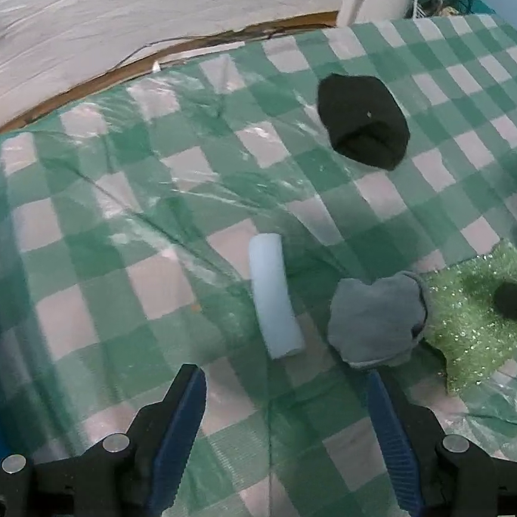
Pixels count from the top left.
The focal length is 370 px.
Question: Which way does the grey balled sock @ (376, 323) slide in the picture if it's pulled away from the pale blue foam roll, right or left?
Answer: right

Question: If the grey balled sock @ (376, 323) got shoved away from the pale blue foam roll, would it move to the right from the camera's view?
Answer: yes

